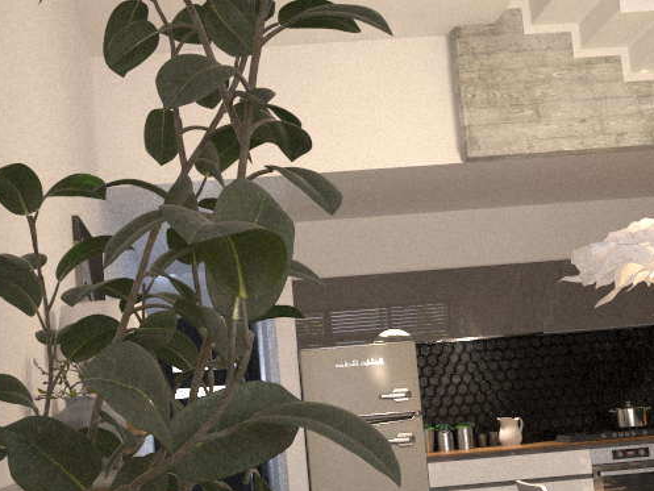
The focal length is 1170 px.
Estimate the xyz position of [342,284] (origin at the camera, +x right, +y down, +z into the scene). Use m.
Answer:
(0.12, 0.29, 8.65)

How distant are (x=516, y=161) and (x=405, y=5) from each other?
1293 millimetres

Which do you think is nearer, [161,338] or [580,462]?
[161,338]

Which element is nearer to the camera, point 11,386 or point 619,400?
point 11,386

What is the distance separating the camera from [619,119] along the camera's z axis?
7.24 m

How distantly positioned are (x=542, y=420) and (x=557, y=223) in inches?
61.0

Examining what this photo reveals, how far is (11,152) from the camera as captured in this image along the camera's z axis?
3655mm

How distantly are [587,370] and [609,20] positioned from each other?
3.28m

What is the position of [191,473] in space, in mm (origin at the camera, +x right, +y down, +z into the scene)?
(-181, 304, 1546)

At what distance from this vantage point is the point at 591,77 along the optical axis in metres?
7.26

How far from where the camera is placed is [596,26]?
696 centimetres

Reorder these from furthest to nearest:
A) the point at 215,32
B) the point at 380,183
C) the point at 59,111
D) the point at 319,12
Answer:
the point at 380,183
the point at 59,111
the point at 215,32
the point at 319,12

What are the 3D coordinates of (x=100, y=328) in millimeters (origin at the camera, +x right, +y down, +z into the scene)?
(-541, 198, 2761)

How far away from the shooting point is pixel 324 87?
7270 mm

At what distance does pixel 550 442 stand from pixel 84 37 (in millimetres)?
4544

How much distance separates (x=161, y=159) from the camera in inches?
96.6

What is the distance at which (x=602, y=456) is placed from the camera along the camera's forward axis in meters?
8.41

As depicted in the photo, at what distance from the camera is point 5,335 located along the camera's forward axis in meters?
3.29

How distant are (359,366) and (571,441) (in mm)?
1662

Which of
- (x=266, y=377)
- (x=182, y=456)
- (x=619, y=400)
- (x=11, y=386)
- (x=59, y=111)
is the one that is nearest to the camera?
(x=182, y=456)

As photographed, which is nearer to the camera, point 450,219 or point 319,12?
point 319,12

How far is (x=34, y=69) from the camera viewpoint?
4.40m

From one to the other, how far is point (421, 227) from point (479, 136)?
2.08 metres
